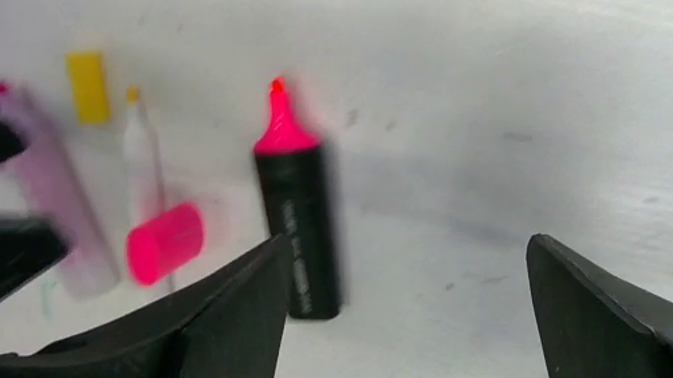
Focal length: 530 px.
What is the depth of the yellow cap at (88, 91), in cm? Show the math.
True span ≈ 2.9 cm
Opposite edges: (82, 51), (93, 122)
Span in pixels = sqrt((93 - 82)^2 + (122 - 51)^2) = 72 px
Depth = focal length * true span / span in pixels = 530 * 2.9 / 72 = 21.3 cm
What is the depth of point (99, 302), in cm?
25.1
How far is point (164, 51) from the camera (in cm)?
21.2
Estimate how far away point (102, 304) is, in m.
0.251
